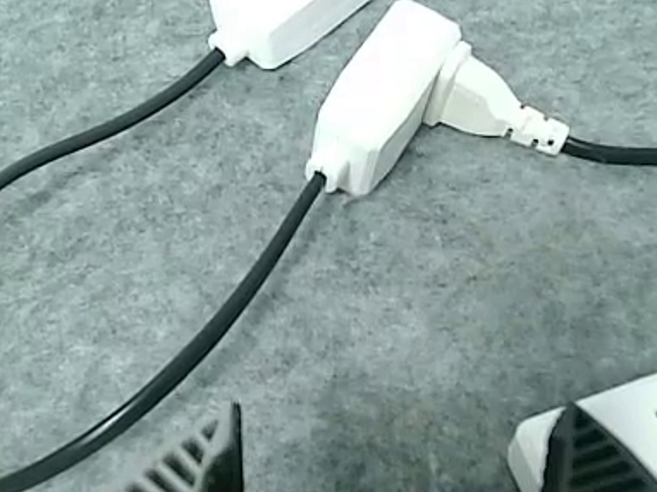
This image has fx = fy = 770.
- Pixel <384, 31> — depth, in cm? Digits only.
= 21.0
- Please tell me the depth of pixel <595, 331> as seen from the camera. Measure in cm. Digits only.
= 18.9
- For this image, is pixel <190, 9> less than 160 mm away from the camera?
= no
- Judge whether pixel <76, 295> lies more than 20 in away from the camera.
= no
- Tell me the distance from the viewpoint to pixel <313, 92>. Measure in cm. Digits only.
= 24.4
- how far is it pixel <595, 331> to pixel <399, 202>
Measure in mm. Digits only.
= 62
